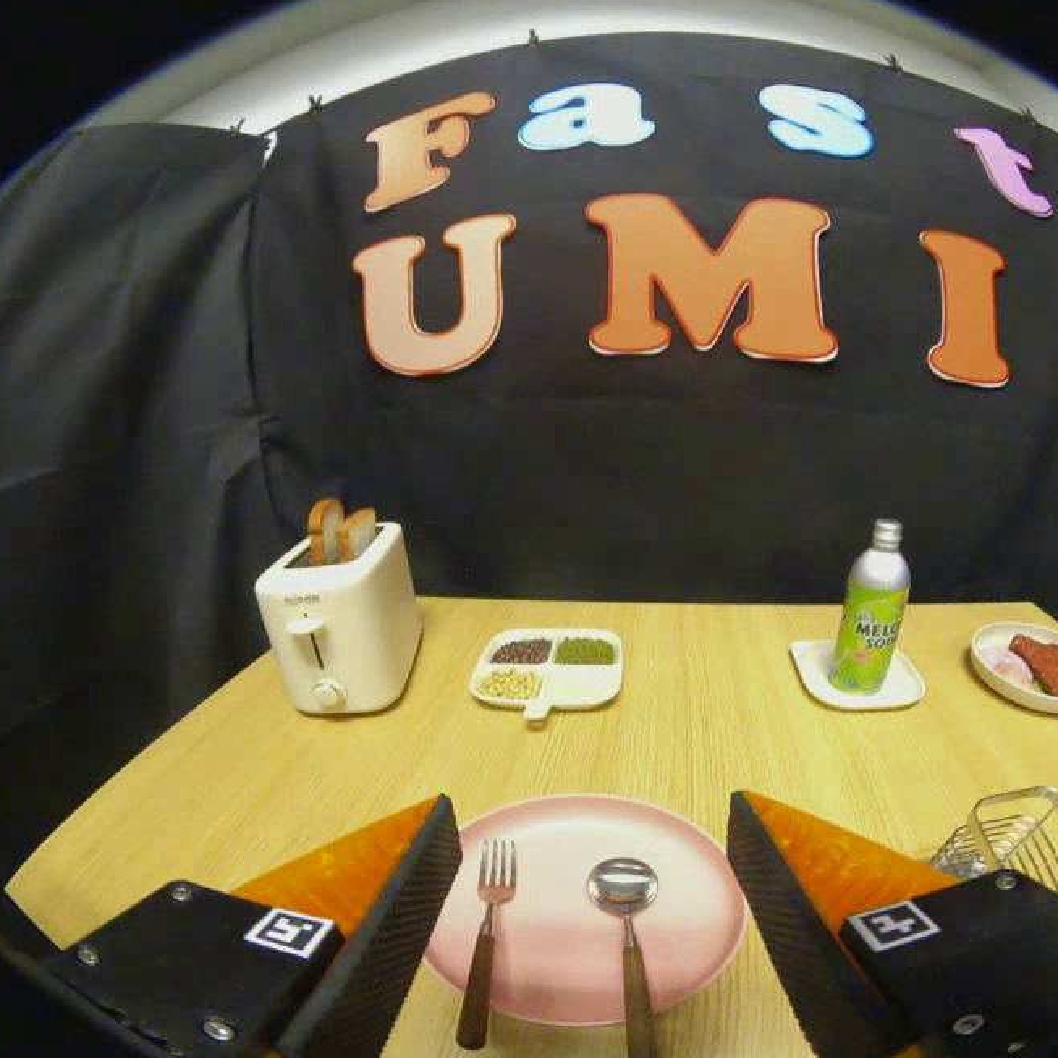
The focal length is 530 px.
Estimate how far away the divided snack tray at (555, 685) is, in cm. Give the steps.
Actual size ≈ 15.4 cm
Edges: (471, 675), (622, 675)
Size in pixels = 622 - 471 = 151 px
Depth = focal length * actual size / size in pixels = 530 * 15.4 / 151 = 54.1 cm
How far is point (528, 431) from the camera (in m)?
0.742
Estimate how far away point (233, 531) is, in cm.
79.5
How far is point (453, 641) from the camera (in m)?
0.636
